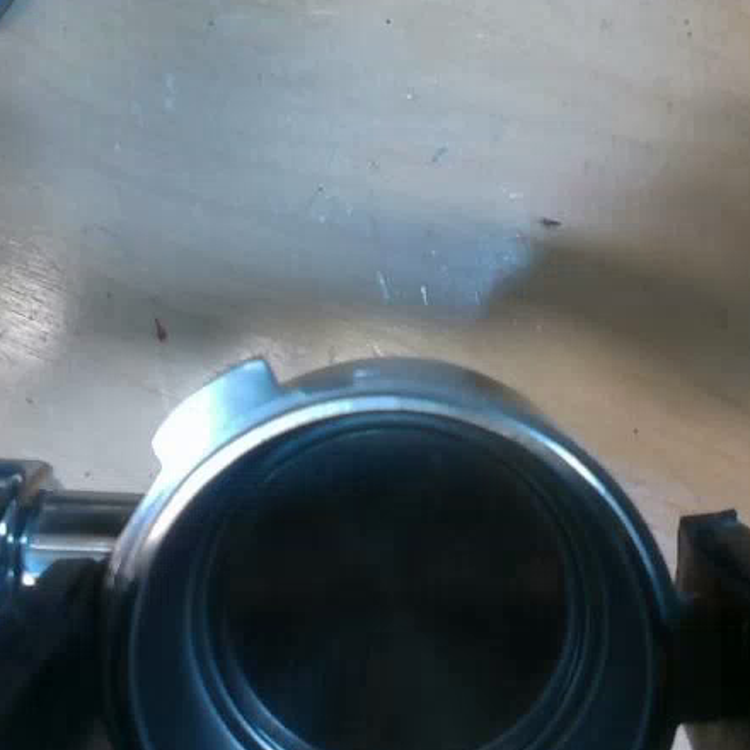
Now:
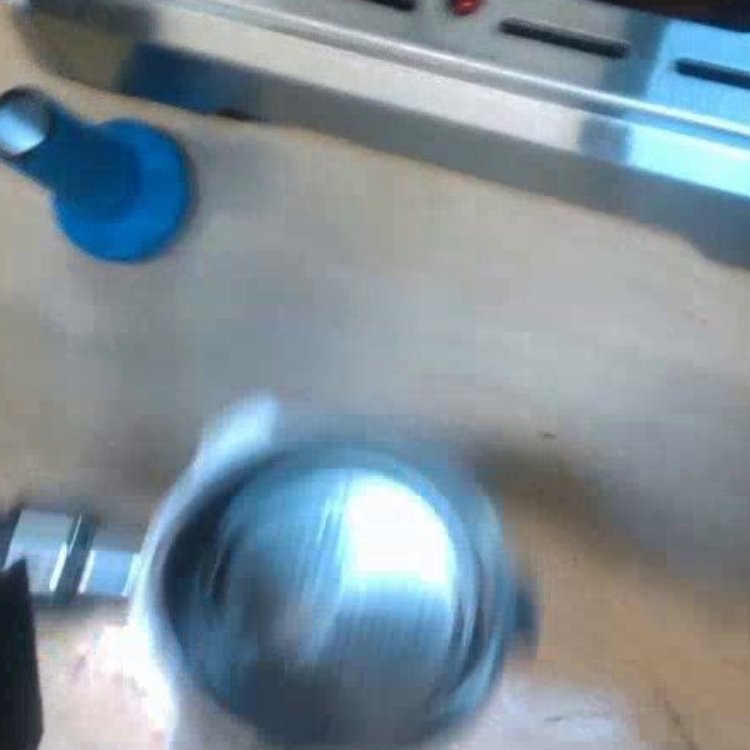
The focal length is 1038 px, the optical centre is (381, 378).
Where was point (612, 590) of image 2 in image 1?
[650, 409]
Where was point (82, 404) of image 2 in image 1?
out of view
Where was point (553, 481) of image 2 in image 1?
[560, 277]
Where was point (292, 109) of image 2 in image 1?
out of view
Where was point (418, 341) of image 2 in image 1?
[358, 107]
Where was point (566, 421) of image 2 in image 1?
[572, 194]
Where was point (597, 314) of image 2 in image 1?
[602, 32]
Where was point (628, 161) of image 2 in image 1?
out of view
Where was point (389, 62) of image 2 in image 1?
out of view
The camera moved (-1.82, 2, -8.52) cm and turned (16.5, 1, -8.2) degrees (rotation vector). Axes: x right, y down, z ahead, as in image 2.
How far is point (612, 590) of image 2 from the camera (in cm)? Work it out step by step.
Match in image 1: (650, 409)
Lens distortion: small
Corrected for the turn = (650, 409) rotated by (-16.5, -1, 8.2) degrees = (616, 758)
Disparity in y = 758 - 590 = 168 px
Pixels from centre = 758 - 378 = 380 px
Depth = (focal length × move down - pixels from centre × move ahead) / disparity = (1038 × 2 - 380 × (-8.52)) / 168 = (2076 - (-3237.6)) / 168 = 5313.6 / 168 = 31.6 cm
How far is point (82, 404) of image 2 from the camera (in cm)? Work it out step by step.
Match in image 1: out of view, so can't triangulate
Depth by eye ≈ 36.9 cm
